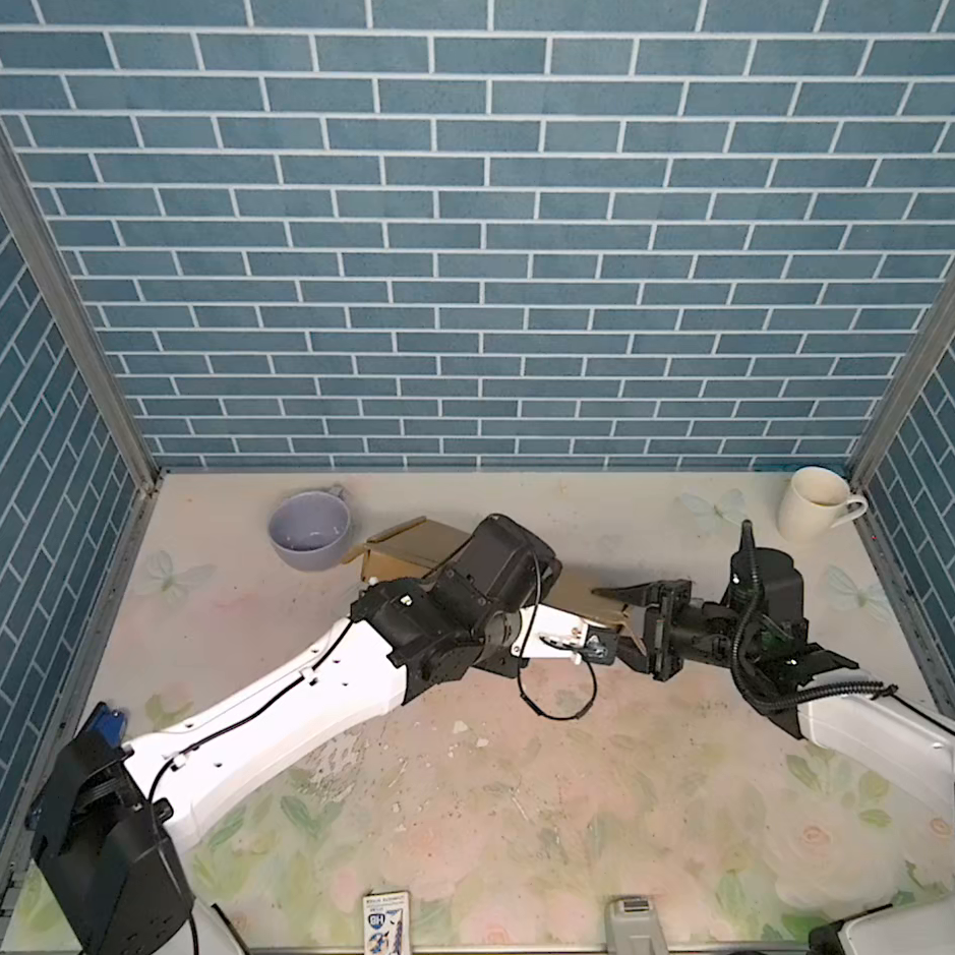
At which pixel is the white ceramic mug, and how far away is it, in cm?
(815, 500), 109.2 cm
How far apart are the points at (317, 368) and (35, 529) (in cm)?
44.1
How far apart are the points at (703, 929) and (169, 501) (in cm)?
97.8
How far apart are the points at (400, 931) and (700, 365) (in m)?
0.854
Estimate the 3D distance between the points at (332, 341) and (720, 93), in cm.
58.1
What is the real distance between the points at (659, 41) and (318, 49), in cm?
36.4
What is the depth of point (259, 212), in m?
0.941
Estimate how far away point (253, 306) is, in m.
1.045
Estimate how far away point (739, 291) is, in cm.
103.1
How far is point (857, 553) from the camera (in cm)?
114.7
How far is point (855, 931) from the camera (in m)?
0.638
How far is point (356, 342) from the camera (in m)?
1.086
